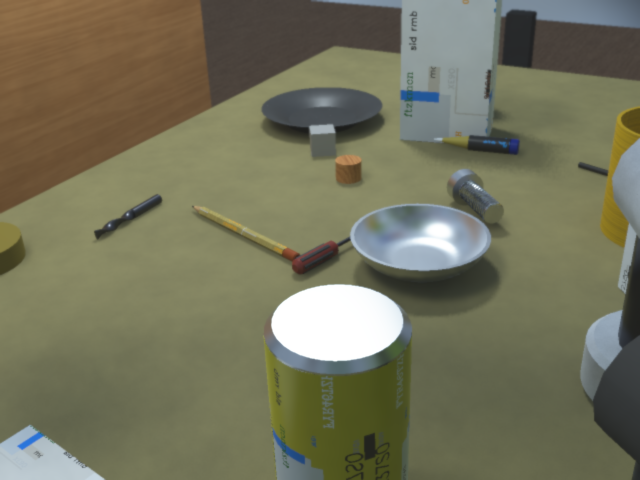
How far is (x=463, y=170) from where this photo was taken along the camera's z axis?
2.302ft

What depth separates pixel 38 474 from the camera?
15.88 inches

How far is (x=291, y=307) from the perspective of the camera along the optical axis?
351mm

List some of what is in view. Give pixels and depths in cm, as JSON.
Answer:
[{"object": "cylinder", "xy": [348, 169], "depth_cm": 75.1}, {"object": "pencil", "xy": [247, 233], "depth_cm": 66.0}]

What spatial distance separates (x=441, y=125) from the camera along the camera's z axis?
83.3 cm

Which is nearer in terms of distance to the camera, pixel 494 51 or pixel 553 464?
pixel 553 464

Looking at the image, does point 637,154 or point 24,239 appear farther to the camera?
point 24,239

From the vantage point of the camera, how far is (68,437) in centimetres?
45.7

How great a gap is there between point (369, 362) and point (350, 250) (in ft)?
1.076

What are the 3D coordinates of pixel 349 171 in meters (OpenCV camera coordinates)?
(0.029, -0.067, 0.752)

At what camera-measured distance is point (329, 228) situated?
67.8cm

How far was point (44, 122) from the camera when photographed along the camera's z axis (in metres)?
1.089

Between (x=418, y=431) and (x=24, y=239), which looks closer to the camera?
(x=418, y=431)

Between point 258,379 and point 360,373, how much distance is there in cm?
19.5

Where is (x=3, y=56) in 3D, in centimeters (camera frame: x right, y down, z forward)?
(-41.4, -24.0, 100.7)

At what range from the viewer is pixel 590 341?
0.467 meters

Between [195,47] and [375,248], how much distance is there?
32.76 inches

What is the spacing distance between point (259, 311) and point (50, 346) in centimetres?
14.8
